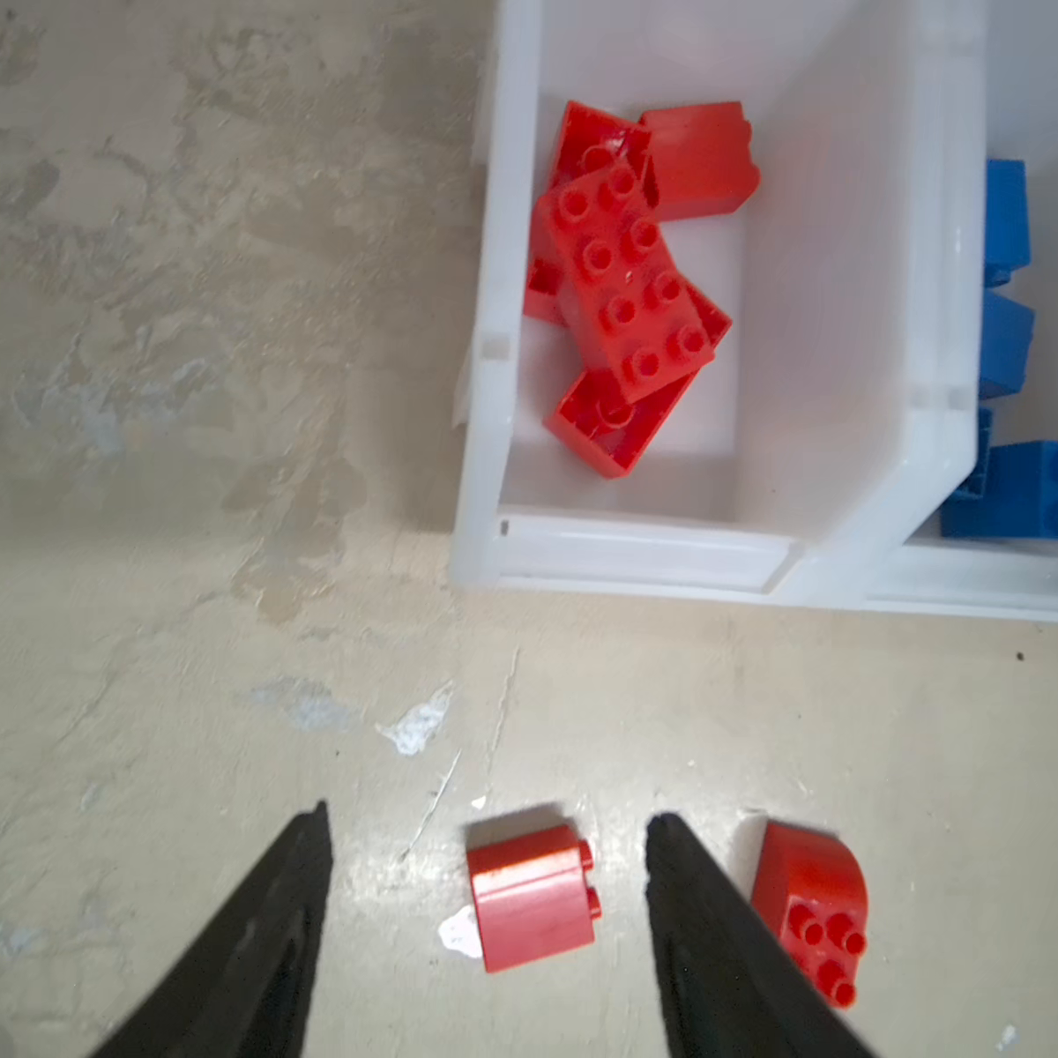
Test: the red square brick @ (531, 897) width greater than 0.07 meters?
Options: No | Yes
No

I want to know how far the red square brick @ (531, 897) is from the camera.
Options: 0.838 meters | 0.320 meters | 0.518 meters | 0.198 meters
0.198 meters

